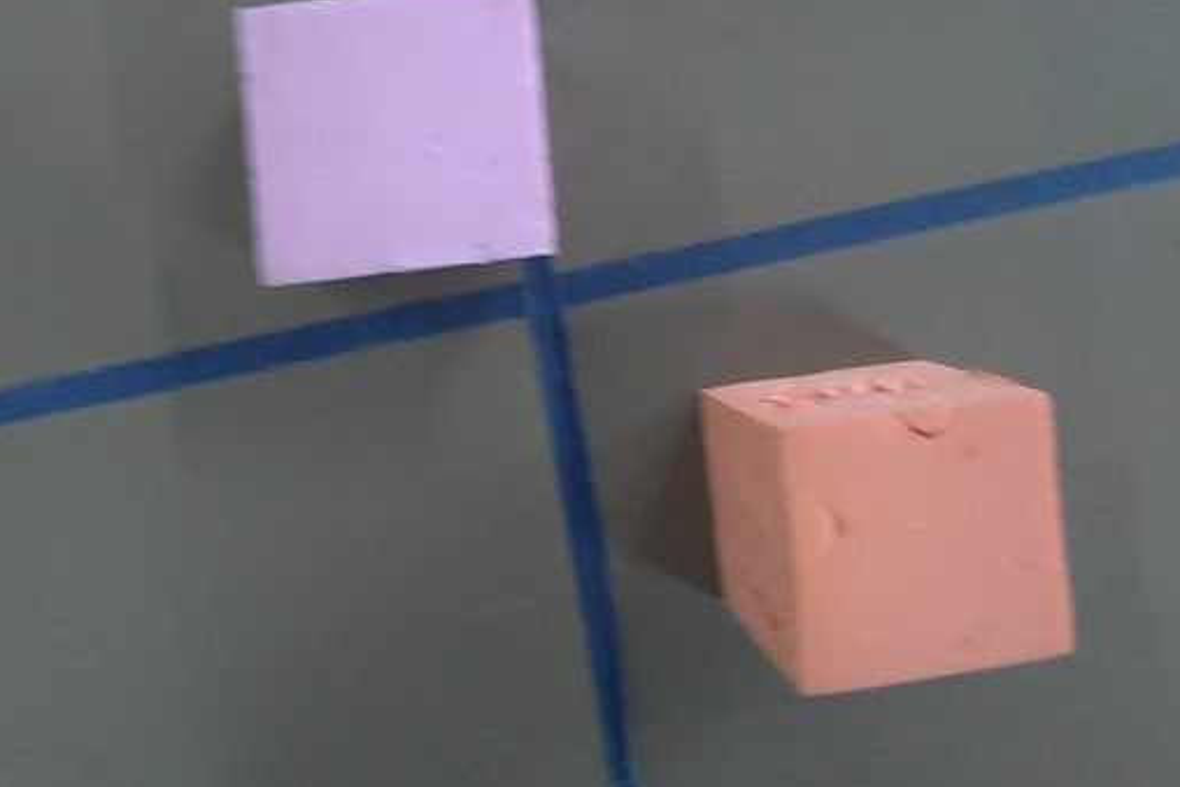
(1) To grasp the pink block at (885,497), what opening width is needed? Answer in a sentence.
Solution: For the pink block at (885,497), the width is 0.081 m.
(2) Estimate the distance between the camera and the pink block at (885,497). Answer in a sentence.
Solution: The picture puts the pink block at (885,497) at a depth of 0.233 m.
